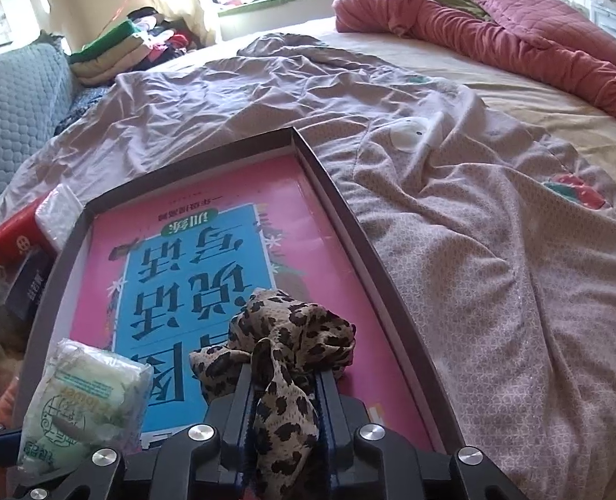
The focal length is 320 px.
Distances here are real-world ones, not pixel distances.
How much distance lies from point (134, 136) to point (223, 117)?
0.178m

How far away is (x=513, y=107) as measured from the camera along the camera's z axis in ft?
1.130

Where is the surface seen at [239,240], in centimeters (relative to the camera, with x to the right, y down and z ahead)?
(-4.9, -0.7, 22.5)

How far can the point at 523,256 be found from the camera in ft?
0.504

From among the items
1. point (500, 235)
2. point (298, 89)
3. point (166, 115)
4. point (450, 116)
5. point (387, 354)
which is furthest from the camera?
point (166, 115)

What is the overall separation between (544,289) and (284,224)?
18.0 centimetres

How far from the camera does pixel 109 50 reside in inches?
51.77

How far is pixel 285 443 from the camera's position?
0.078 meters

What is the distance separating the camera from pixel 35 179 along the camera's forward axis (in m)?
0.520

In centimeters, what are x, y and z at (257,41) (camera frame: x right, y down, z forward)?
(-11.9, -55.3, 70.6)

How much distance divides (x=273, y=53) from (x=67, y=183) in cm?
50.6

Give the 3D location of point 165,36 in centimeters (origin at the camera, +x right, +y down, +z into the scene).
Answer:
(-94.8, -154.4, 173.1)

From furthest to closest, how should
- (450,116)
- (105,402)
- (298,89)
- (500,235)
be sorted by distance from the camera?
(298,89) > (450,116) > (500,235) > (105,402)

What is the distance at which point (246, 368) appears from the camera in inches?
4.14

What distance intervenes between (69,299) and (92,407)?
0.143 metres

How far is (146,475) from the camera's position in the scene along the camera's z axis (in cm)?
5.6

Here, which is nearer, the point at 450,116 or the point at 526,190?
the point at 526,190

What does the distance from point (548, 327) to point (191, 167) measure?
30.6cm

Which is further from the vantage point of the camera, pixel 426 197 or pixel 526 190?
pixel 426 197

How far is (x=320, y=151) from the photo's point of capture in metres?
0.301

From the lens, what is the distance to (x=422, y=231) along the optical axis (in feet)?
0.591

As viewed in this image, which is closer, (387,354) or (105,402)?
(105,402)

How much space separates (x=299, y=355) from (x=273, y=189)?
0.178 metres
